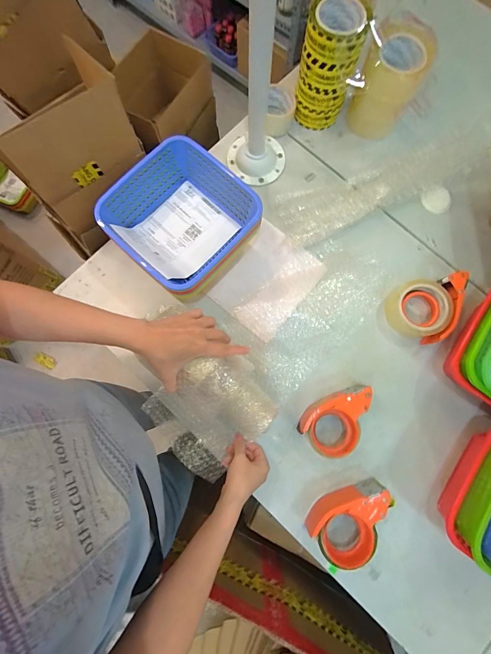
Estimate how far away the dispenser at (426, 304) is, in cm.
59.4
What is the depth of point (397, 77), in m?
0.557
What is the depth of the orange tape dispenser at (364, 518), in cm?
52.4
